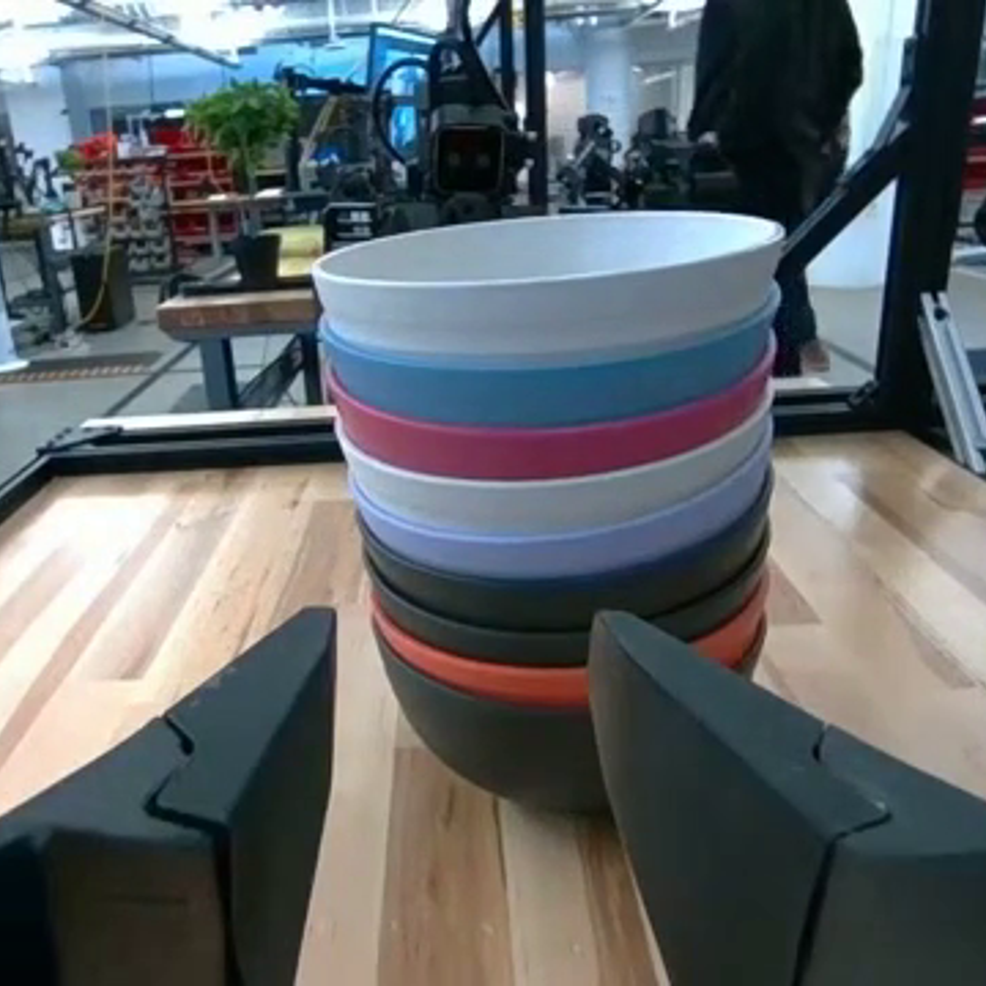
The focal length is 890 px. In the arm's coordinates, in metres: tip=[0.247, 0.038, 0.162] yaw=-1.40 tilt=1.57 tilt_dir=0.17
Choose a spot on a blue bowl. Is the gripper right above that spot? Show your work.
Blue bowl: at (425, 387)
Where the gripper would land: below the picture
Error right in the picture ≈ -0.003 m
Error up in the picture ≈ 0.152 m
Picture right, in the arm's axes = (cos(yaw), sin(yaw)) = (cos(-1.40), sin(-1.40)) = (0.170, -0.985)
Picture up, in the arm's axes = (-sin(yaw), cos(yaw)) = (0.985, 0.170)
Move = error right × picture right + error up × picture up = -0.003 × (0.170, -0.985) + 0.152 × (0.985, 0.170) = (0.149, 0.029) m
Target = tip + move = (0.247, 0.038) + (0.149, 0.029) = (0.396, 0.067) m
Length of the move = √(0.149² + 0.029²) = 0.152 m
Lined up (within 0.02 m)? 0.152 ≥ 0.02, so no
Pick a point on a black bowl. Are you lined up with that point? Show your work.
Black bowl: at (510, 603)
Where the gripper would land: below the picture
Error right in the picture ≈ 0.018 m
Error up in the picture ≈ 0.150 m
Picture right, in the arm's axes = (cos(yaw), sin(yaw)) = (cos(-1.40), sin(-1.40)) = (0.170, -0.985)
Picture up, in the arm's axes = (-sin(yaw), cos(yaw)) = (0.985, 0.170)
Move = error right × picture right + error up × picture up = 0.018 × (0.170, -0.985) + 0.150 × (0.985, 0.170) = (0.151, 0.008) m
Target = tip + move = (0.247, 0.038) + (0.151, 0.008) = (0.398, 0.046) m
Length of the move = √(0.151² + 0.008²) = 0.151 m
Lined up (within 0.02 m)? 0.151 ≥ 0.02, so no
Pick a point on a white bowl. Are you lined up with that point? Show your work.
White bowl: at (551, 286)
Where the gripper would land: below the picture
Error right in the picture ≈ 0.031 m
Error up in the picture ≈ 0.140 m
Picture right, in the arm's axes = (cos(yaw), sin(yaw)) = (cos(-1.40), sin(-1.40)) = (0.170, -0.985)
Picture up, in the arm's axes = (-sin(yaw), cos(yaw)) = (0.985, 0.170)
Move = error right × picture right + error up × picture up = 0.031 × (0.170, -0.985) + 0.140 × (0.985, 0.170) = (0.143, -0.007) m
Target = tip + move = (0.247, 0.038) + (0.143, -0.007) = (0.390, 0.031) m
Length of the move = √(0.143² + (-0.007)²) = 0.143 m
Lined up (within 0.02 m)? 0.143 ≥ 0.02, so no
